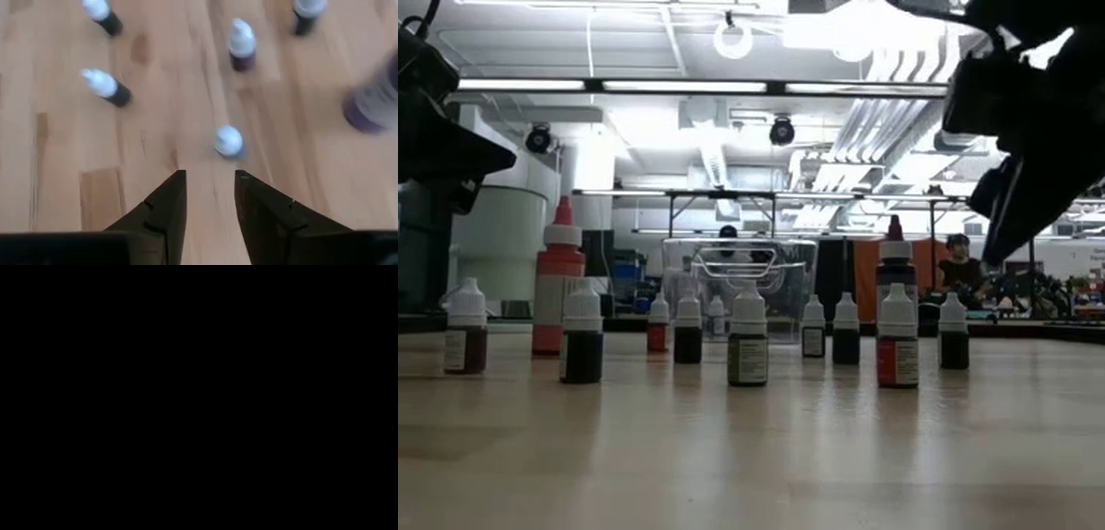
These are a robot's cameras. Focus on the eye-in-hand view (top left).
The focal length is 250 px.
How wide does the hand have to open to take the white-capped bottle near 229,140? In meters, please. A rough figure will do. 0.02 m.
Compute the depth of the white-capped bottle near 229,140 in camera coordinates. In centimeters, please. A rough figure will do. 14 cm.
